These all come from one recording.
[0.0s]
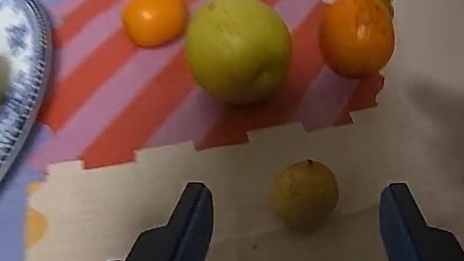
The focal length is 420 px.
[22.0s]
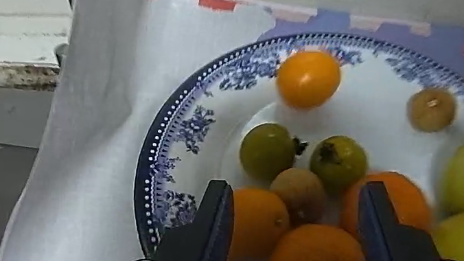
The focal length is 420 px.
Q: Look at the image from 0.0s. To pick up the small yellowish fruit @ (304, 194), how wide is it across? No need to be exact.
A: about 1 inch
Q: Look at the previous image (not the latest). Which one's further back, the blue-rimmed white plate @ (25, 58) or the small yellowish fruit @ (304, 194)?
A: the blue-rimmed white plate
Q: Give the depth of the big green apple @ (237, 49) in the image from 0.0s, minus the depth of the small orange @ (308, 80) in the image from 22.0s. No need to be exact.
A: -2 inches
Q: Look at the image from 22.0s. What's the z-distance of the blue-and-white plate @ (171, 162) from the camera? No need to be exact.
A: about 8 inches
